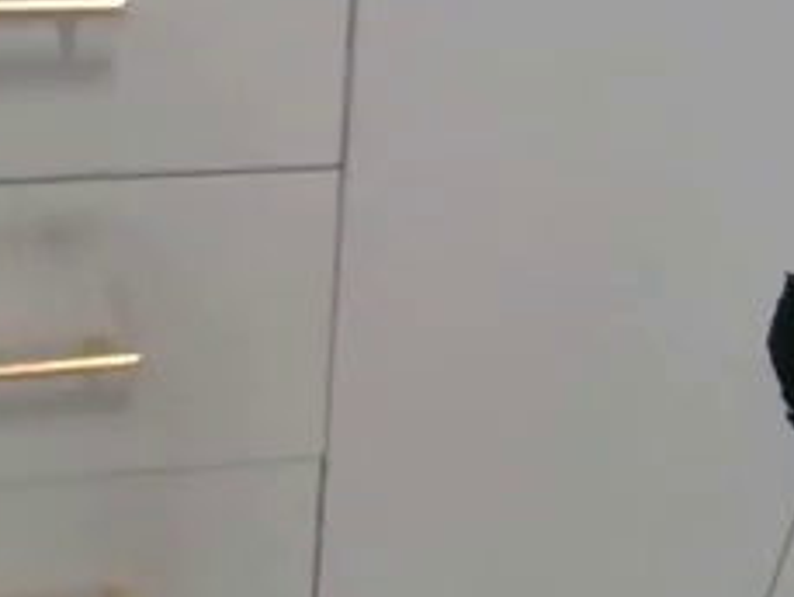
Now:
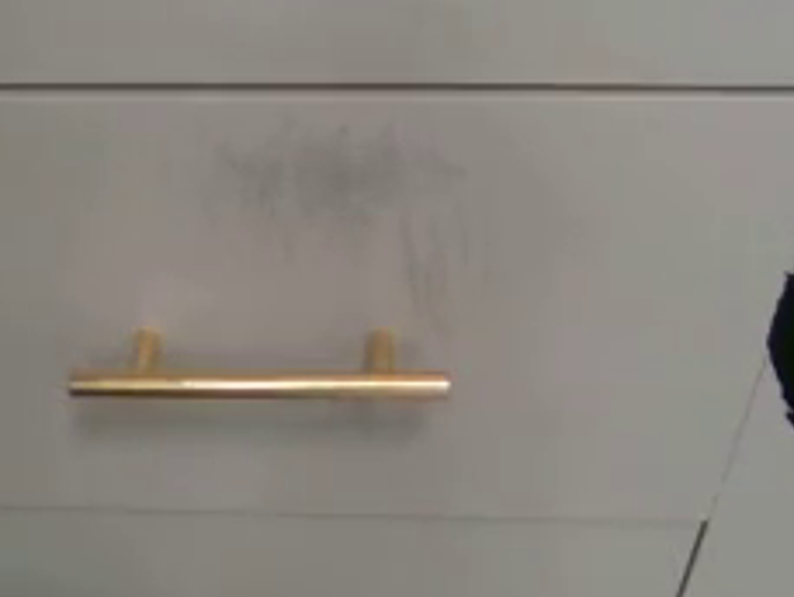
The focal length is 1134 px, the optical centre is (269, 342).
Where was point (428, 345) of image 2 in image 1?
[125, 340]
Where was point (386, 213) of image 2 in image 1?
[89, 255]
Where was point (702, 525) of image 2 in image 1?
[321, 458]
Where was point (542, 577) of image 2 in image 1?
[225, 511]
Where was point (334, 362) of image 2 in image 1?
[67, 358]
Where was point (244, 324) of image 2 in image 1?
[7, 336]
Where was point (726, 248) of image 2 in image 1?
[290, 263]
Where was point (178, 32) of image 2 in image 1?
out of view
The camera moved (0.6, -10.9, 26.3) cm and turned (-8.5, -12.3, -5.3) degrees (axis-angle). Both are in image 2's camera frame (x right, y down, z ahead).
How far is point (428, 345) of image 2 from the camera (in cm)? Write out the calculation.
Match in image 1: (125, 340)
Lens distortion: small
With the camera's turn undone = (125, 340) rotated by (8.5, 12.3, 5.3) degrees = (378, 168)
Shift in y = 168 - 345 = -177 px
Pixels from centre = 168 - 342 = -174 px
Depth = (focal length * move down - pixels from centre * move ahead) / shift = (1134 * (-10.9) - (-174) * 26.3) / (-177) = (-12360.6 - (-4576.2)) / (-177) = -7784.4 / (-177) = 44.0 cm
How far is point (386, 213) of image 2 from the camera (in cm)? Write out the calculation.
Match in image 1: (89, 255)
Lens distortion: small
With the camera's turn undone = (89, 255) rotated by (8.5, 12.3, 5.3) degrees = (350, 79)
Shift in y = 79 - 213 = -134 px
Pixels from centre = 79 - 342 = -263 px
Depth = (focal length * move down - pixels from centre * move ahead) / shift = (1134 * (-10.9) - (-263) * 26.3) / (-134) = (-12360.6 - (-6916.9)) / (-134) = -5443.7 / (-134) = 40.6 cm
